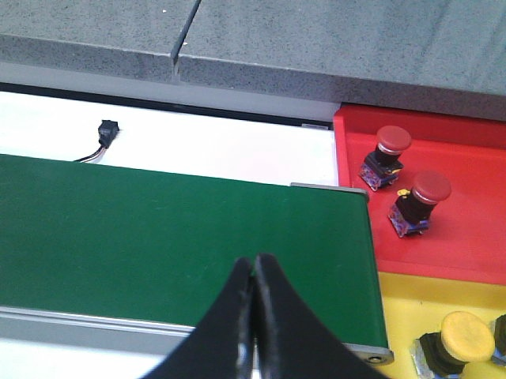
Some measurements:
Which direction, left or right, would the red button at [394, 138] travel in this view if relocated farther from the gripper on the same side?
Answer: right
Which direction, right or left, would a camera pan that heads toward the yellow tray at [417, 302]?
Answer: right
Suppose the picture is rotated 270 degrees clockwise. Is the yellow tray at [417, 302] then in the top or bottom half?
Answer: top
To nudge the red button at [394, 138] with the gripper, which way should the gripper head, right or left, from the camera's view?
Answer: right
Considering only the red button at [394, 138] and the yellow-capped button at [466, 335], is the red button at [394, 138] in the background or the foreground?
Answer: the background
